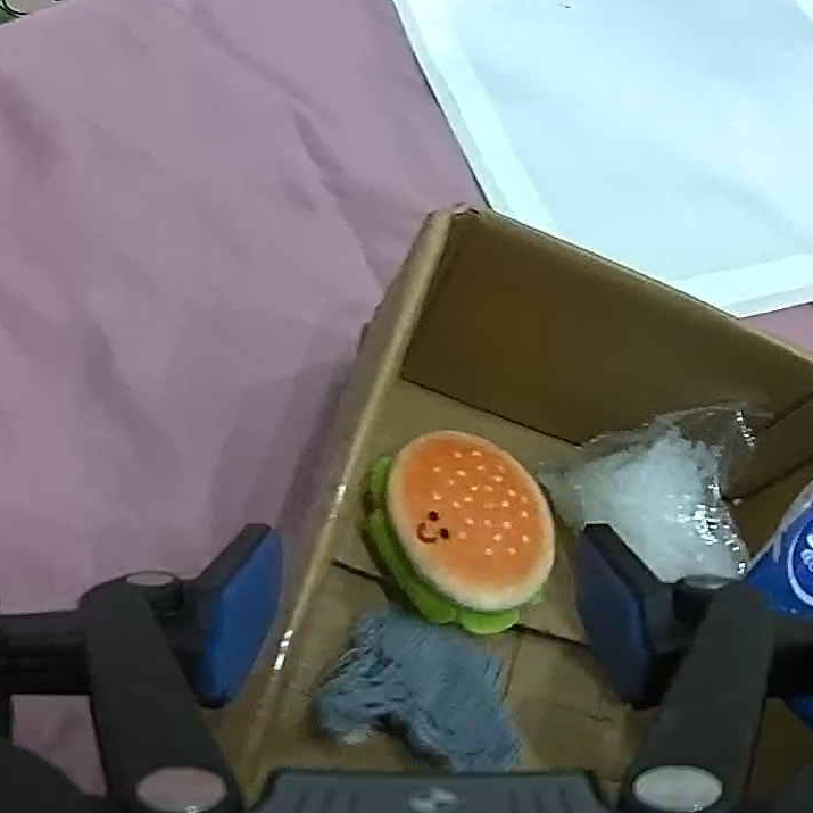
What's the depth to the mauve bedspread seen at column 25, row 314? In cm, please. 26 centimeters
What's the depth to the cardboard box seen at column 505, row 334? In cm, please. 25 centimeters
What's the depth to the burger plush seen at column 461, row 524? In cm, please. 24 centimeters
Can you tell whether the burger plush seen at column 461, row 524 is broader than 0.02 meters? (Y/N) Y
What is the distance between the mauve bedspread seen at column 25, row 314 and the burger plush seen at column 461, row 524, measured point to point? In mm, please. 158 millimeters
